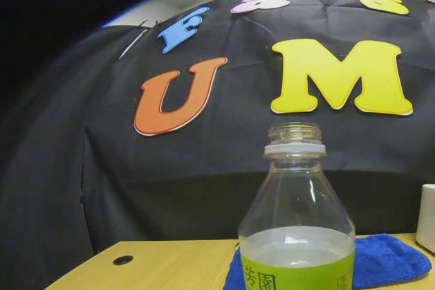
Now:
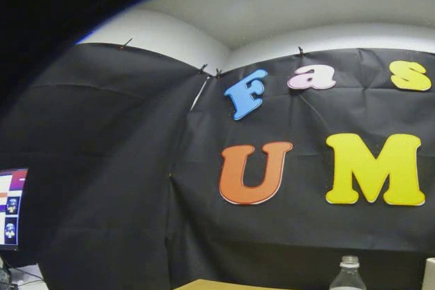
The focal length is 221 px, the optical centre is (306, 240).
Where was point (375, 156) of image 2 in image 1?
[339, 58]
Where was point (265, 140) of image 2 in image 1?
[194, 61]
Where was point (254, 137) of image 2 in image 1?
[182, 62]
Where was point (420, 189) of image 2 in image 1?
[404, 96]
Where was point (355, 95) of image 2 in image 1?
[313, 10]
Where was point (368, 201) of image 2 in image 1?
[332, 108]
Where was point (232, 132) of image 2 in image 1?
[158, 64]
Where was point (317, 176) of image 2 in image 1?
[258, 84]
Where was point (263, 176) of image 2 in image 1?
[186, 96]
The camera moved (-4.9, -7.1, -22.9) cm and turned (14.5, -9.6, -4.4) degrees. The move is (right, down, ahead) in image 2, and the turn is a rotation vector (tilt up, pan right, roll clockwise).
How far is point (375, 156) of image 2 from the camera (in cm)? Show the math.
Same point in image 1: (339, 58)
Lens distortion: too large to triangulate
Estimated depth ≈ 69.7 cm
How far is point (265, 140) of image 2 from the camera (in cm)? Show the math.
Same point in image 1: (194, 61)
Lens distortion: too large to triangulate
Estimated depth ≈ 81.1 cm
